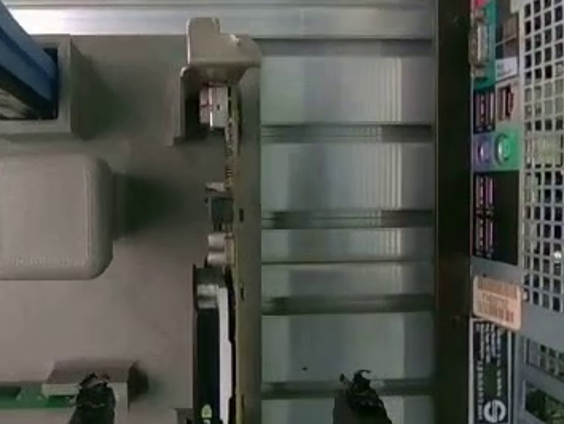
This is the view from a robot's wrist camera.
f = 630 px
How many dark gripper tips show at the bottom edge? Two gripper tips
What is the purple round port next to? A green round port
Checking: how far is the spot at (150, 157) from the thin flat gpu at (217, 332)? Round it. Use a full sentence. From the spot at (150, 157) to the thin flat gpu at (217, 332) it is 0.10 m.
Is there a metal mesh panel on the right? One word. Yes
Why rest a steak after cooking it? Resting lets the juices settle so the meat stays moist when it is cut.
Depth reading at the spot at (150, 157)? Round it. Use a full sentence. The distance from the camera to the spot at (150, 157) is 0.28 m.
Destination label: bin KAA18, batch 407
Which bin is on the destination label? The destination label says bin KAA18.
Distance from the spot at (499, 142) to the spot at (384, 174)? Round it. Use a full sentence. The distance separating the spot at (384, 174) and the spot at (499, 142) is roughly 0.05 m.
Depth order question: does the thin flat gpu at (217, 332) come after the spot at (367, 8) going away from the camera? no
